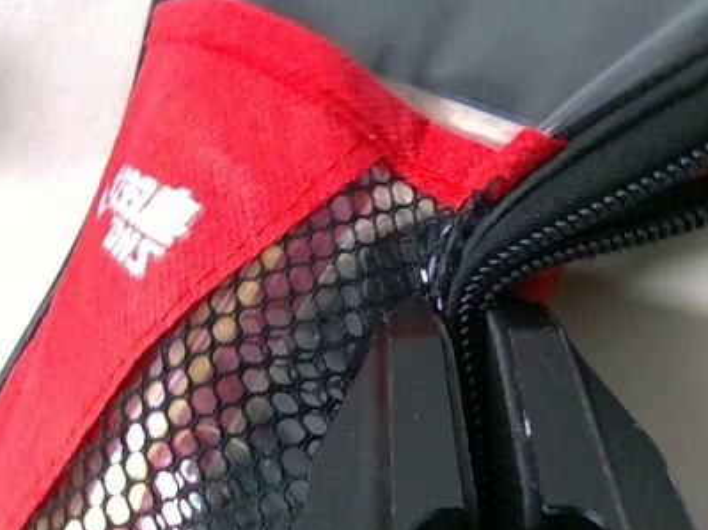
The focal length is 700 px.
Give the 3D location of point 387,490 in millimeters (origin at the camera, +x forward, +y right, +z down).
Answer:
(61, 3, 20)

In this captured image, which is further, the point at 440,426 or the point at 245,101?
the point at 245,101

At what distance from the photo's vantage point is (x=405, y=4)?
11.7 centimetres

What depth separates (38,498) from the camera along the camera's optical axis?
0.112 metres

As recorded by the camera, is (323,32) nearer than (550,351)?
No

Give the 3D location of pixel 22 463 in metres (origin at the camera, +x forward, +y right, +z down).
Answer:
(0.117, -0.055, 0.033)

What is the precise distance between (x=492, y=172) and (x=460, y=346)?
2.3 centimetres

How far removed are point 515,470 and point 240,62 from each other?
80 millimetres

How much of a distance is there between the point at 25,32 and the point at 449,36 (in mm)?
166

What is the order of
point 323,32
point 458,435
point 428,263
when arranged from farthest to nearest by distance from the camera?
point 323,32 → point 428,263 → point 458,435

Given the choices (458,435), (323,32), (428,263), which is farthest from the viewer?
(323,32)

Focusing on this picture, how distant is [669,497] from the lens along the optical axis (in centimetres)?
6.0

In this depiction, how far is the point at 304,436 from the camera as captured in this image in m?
0.096

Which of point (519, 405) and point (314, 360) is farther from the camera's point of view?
point (314, 360)

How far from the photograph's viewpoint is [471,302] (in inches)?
3.48

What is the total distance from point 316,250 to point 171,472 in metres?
0.038

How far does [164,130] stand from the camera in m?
0.118

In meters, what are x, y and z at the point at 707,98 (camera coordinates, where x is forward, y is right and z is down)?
(0.072, 0.038, -0.018)

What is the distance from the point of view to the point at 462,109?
113mm

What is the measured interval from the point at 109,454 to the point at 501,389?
0.064 m

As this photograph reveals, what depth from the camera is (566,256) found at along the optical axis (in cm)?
8.4

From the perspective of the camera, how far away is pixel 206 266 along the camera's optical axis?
10.5 centimetres

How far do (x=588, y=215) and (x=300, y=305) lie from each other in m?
0.042
